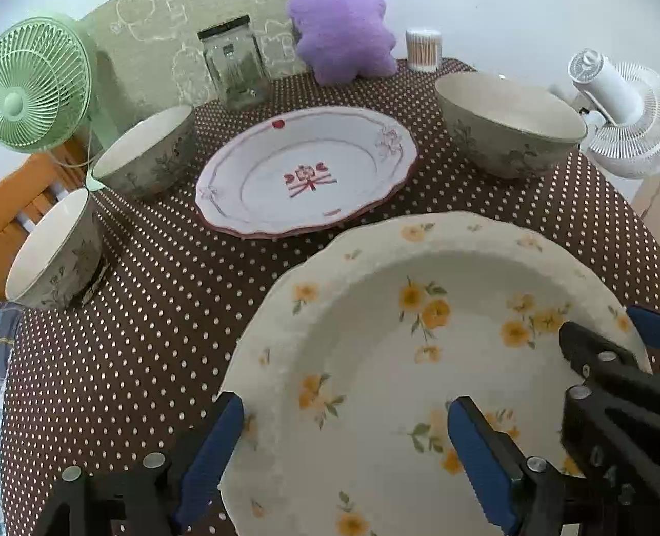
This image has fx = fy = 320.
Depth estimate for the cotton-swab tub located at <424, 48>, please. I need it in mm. 366 millimeters.
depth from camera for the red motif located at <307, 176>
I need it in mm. 250 millimeters, roughly.
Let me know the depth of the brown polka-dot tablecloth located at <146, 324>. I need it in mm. About 197 millimeters.
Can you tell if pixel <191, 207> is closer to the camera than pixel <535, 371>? No
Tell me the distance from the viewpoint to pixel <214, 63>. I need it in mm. Somewhere near 320 millimeters.
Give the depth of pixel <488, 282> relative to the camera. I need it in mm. The depth is 141 millimeters.
